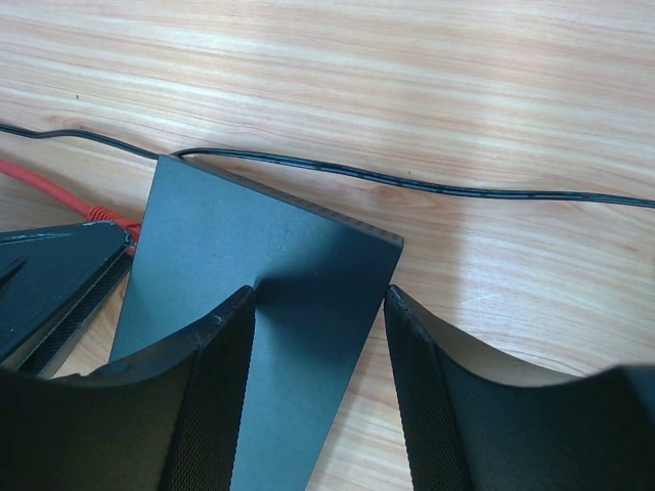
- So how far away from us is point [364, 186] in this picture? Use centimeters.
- Approximately 16.1cm.
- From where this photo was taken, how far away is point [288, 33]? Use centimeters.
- I'd estimate 15.9cm.
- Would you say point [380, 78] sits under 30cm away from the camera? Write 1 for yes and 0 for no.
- 1
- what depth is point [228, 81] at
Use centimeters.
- It's about 16.7cm away.
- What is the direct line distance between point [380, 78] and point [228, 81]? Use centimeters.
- Straight line: 6.4cm.
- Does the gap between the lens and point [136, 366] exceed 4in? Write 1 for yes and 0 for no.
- 0
